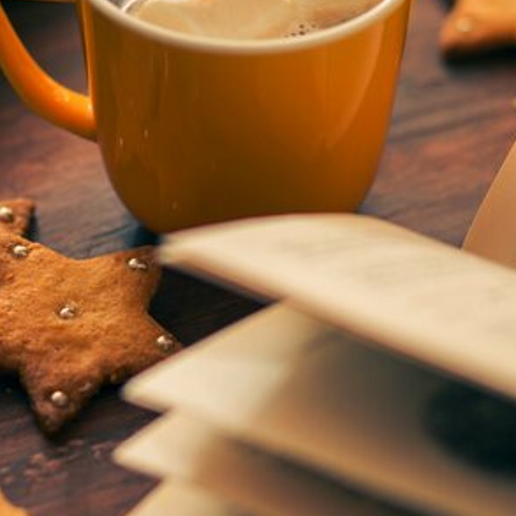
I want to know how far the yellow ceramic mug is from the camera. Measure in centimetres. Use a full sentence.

From the lens, the yellow ceramic mug is about 39.3 centimeters away.

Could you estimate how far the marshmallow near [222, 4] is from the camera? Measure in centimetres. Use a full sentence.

The depth of the marshmallow near [222, 4] is 39.4 centimeters.

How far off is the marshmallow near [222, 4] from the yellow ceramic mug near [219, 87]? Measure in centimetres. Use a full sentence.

The estimated distance from the marshmallow near [222, 4] to the yellow ceramic mug near [219, 87] is 1.9 centimeters.

